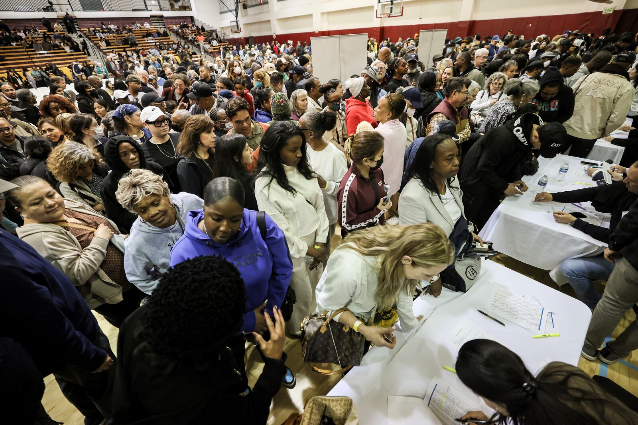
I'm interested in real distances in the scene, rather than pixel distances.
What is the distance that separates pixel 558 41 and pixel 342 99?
8.24m

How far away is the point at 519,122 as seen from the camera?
2590mm

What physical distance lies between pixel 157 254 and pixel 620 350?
344cm

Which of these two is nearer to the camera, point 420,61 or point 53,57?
point 420,61

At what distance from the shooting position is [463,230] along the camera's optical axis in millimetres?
2080

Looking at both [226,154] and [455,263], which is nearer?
[455,263]

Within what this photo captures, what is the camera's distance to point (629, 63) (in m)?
3.79

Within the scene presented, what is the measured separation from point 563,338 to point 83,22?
33534mm

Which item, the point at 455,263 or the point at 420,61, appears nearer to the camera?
the point at 455,263

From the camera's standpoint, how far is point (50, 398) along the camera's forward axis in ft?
6.95

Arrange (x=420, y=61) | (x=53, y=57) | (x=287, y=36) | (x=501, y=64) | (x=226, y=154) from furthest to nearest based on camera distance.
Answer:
1. (x=287, y=36)
2. (x=53, y=57)
3. (x=420, y=61)
4. (x=501, y=64)
5. (x=226, y=154)

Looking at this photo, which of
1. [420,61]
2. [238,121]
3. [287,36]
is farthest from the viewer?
[287,36]

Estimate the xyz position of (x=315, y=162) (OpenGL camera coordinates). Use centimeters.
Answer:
(-4, 48, -265)

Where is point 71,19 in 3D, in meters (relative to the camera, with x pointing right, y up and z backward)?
(-16.84, 13.17, -18.69)

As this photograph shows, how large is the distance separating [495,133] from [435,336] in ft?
7.19

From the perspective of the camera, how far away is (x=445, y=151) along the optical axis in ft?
6.32

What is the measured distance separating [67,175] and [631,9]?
15997 millimetres

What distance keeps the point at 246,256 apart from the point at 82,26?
31821 mm

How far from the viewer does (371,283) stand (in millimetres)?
1446

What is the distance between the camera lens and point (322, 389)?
209 centimetres

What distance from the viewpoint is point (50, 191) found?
1.72 meters

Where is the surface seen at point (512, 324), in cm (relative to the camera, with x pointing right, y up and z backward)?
(114, -66, -162)

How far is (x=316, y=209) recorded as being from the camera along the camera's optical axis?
7.48ft
